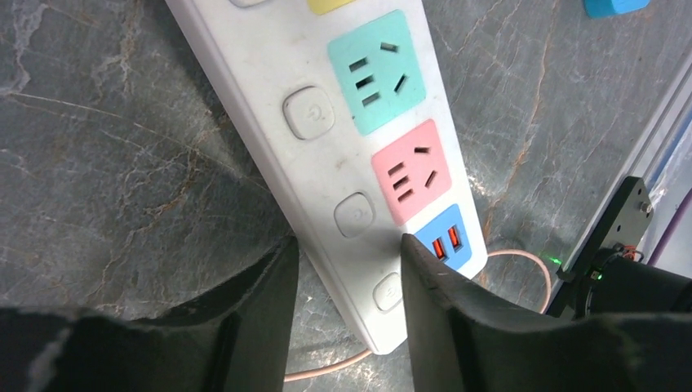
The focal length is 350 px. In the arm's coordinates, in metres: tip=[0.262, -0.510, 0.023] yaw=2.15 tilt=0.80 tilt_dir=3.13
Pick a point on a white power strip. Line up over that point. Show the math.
White power strip: pixel (325, 79)
Going straight down, the gripper lands at: (347, 241)
Gap right in the image: about -0.016 m
Gap up in the image: about 0.063 m
Image right, in the arm's axes = (cos(yaw), sin(yaw)) = (cos(2.15), sin(2.15)) = (-0.547, 0.837)
Image up, in the arm's axes = (-sin(yaw), cos(yaw)) = (-0.837, -0.547)
Move = gap right * image right + gap up * image up = -0.016 * (-0.547, 0.837) + 0.063 * (-0.837, -0.547) = (-0.044, -0.048) m
Goal = tip + move = (0.262, -0.510) + (-0.044, -0.048) = (0.218, -0.558) m
Length of the move = sqrt((-0.044)^2 + (-0.048)^2) = 0.065 m
Lined up before the move (within 0.02 m)? 0.065 >= 0.02, so no
